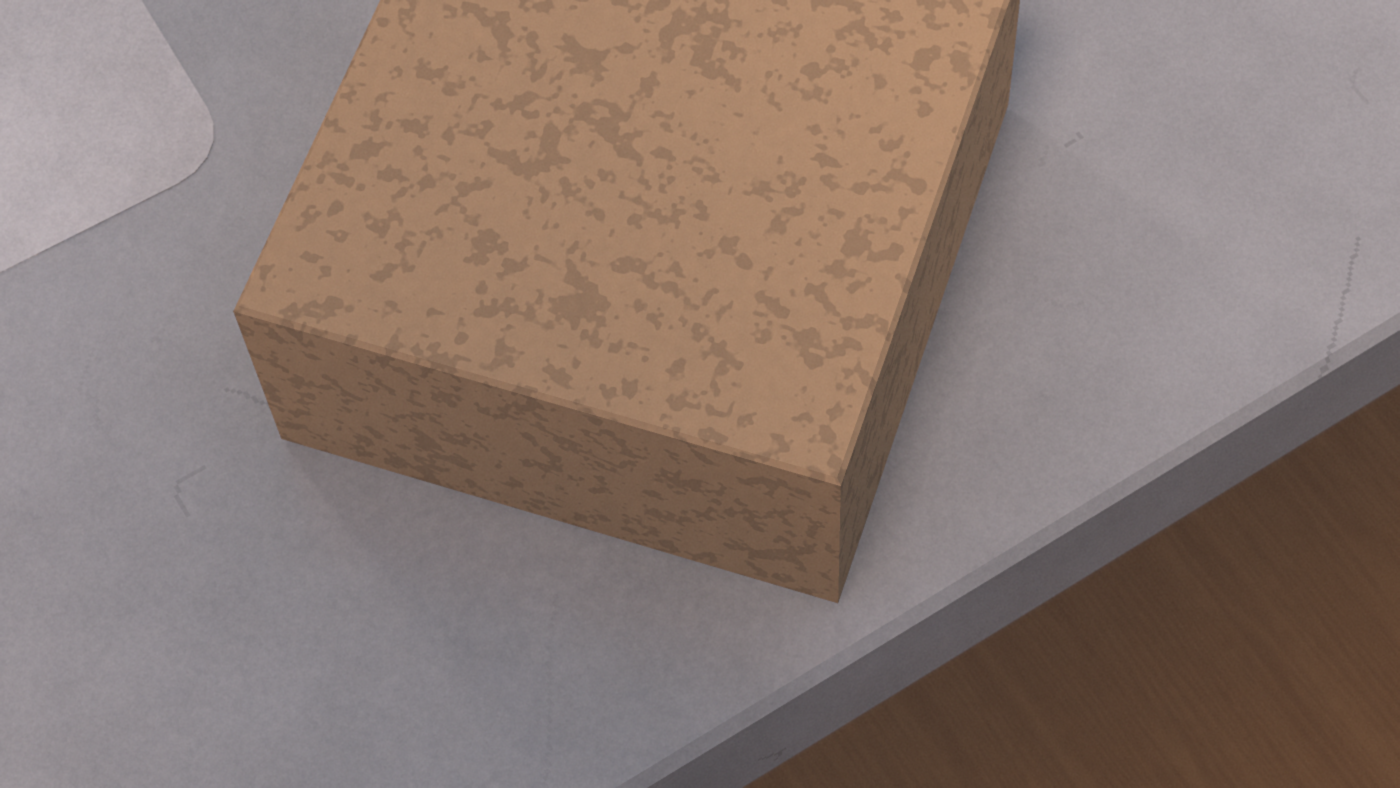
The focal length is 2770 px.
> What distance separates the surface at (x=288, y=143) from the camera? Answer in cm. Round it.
48 centimeters
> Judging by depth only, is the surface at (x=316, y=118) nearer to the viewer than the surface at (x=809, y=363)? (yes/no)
No
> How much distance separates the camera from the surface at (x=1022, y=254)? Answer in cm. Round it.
47 centimeters
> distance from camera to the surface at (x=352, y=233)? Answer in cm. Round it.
42 centimeters
